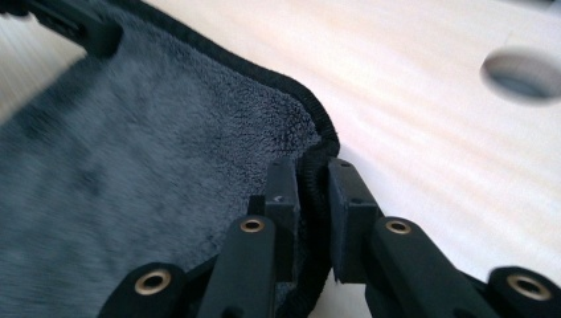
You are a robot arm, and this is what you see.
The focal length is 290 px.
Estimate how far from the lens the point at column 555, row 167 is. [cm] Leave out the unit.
14.7
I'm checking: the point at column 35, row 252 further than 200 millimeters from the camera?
No
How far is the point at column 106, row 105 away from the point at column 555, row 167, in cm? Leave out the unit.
25.4
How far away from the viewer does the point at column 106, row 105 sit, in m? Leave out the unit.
0.178
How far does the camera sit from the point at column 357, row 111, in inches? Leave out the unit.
7.1
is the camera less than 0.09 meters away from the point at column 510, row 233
No
